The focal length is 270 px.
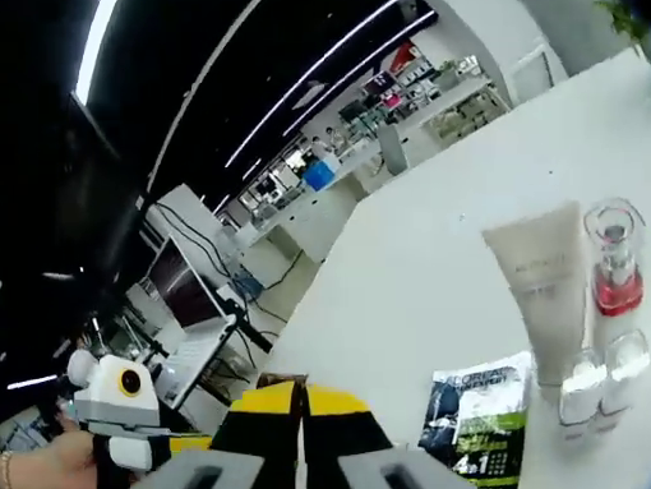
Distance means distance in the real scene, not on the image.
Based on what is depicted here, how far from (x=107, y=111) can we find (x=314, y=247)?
2.81 metres

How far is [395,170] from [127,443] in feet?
7.17

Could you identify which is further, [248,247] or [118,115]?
[248,247]

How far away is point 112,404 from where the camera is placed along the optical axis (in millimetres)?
132

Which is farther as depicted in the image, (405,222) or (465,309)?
(405,222)

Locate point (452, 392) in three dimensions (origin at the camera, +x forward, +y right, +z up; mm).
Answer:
(235, 142, -156)

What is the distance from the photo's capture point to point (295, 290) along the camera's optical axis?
3.15 m

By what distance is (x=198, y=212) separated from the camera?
14.119 feet

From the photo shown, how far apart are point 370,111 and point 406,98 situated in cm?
75.7

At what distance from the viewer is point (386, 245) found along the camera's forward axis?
0.67 metres

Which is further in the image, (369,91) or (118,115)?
(369,91)

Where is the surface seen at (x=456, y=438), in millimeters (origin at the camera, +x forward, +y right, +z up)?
(185, 133, -181)

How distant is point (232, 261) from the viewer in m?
4.01

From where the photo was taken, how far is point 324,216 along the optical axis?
9.530 feet

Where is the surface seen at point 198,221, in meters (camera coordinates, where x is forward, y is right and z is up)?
(4.237, -2.162, 0.426)

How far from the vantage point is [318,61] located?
3922mm

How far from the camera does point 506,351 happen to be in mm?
228

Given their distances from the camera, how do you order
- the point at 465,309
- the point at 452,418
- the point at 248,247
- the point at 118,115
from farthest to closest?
the point at 248,247, the point at 118,115, the point at 465,309, the point at 452,418

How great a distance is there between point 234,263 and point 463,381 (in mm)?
4097

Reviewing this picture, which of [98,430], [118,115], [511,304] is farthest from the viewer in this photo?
[118,115]

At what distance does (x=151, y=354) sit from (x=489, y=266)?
149.5 cm

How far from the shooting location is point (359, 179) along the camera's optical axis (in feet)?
10.24

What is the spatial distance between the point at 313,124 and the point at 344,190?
335.6cm
